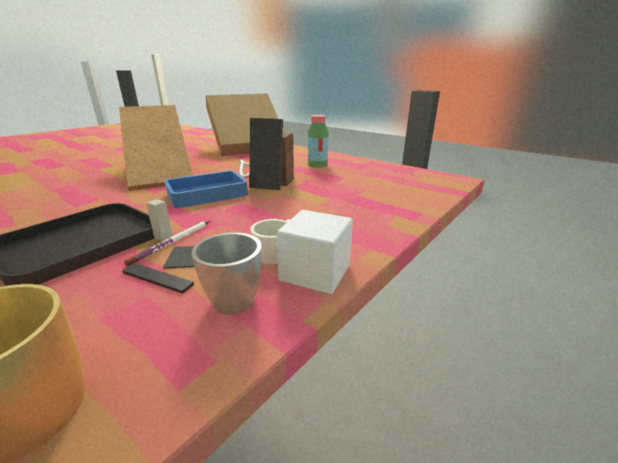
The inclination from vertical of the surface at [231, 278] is 4 deg.
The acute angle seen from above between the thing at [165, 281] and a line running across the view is 25 deg.
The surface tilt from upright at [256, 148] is 13 deg.
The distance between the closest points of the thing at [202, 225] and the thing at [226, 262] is 12 cm.
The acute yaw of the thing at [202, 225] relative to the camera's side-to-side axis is 61 deg.
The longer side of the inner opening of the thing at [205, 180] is 11 cm.
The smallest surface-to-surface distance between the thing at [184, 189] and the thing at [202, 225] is 8 cm.
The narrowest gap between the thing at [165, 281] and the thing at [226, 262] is 3 cm.
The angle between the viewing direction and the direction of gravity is 63 deg.
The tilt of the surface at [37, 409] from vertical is 5 deg.
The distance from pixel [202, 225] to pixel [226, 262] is 15 cm.
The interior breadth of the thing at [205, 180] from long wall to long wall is 7 cm.
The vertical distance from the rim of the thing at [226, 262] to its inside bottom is 5 cm.
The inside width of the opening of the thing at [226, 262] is 5 cm.
